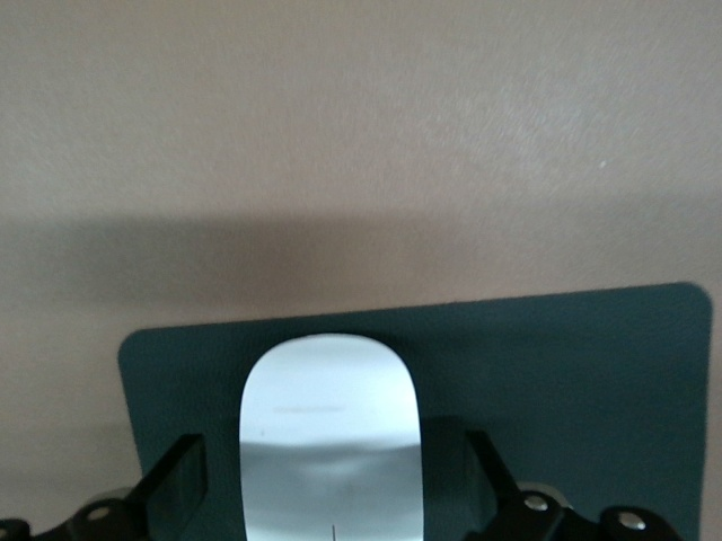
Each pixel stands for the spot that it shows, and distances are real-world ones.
Query: What's the straight distance from the spot at (319,182) over to the spot at (609,423)?
Result: roughly 5.3 inches
Query: What's the distance to the spot at (6,357) from the camera position?
Result: roughly 5.9 inches
Query: Camera distance of the spot at (123,166)?
Result: roughly 5.4 inches
Query: does the spot at (319,182) sit further than 10 inches away from the lens
Result: no
Query: Please report the distance between the lens and the spot at (125,422).
Result: roughly 6.1 inches
Query: the spot at (530,111) vs the spot at (609,423), which is further away
Result: the spot at (609,423)
Query: what is distance of the spot at (280,401) to the camera
Result: roughly 5.6 inches
